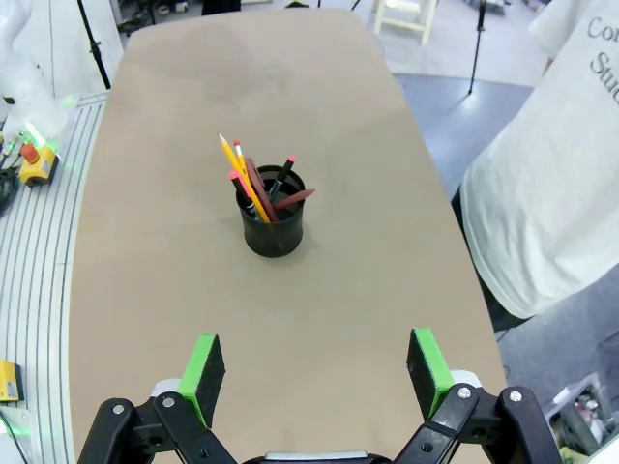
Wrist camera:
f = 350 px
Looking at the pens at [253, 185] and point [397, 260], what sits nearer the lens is the pens at [253, 185].
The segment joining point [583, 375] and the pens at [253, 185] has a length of 188 cm.
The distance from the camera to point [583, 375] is 131 cm.
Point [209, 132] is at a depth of 57 cm.
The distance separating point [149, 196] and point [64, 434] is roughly 46 cm.
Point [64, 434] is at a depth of 44 cm.
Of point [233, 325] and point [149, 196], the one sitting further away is point [149, 196].
